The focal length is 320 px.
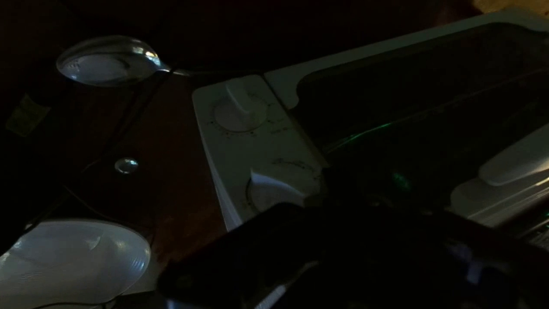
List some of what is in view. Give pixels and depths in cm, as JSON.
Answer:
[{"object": "white bowl", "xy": [75, 258], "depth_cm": 37.2}, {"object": "spoon", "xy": [109, 63], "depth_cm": 21.3}, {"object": "topmost knob", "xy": [244, 109], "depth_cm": 22.5}]

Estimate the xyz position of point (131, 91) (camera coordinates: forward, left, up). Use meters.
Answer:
(0.256, 0.115, 0.051)

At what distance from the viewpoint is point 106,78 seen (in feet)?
0.730

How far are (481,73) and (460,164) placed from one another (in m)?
0.136

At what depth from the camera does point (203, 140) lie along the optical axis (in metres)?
0.222

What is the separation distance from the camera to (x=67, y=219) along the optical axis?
11.27 inches

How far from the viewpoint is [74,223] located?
29.5 cm

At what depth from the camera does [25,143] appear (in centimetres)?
22.7

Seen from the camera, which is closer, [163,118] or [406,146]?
[406,146]

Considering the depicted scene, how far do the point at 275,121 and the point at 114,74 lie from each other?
0.117 m

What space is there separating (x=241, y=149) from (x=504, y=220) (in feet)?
0.645

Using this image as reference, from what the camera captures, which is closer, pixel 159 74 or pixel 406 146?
pixel 406 146

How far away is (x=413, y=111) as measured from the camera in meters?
0.257

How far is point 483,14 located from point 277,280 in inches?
15.06

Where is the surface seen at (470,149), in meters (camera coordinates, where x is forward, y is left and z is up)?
(0.212, -0.131, 0.003)

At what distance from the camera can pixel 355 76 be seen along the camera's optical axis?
0.910 feet

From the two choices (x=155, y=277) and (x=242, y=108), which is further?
(x=155, y=277)

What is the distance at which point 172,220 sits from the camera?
0.408 meters
